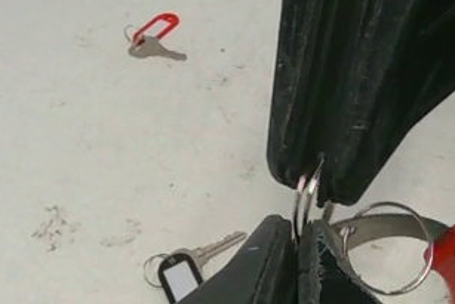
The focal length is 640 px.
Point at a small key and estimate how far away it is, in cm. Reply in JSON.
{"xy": [190, 260], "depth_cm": 37.1}
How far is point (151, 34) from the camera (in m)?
0.55
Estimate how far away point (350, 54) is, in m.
0.14
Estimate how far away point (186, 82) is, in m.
0.50
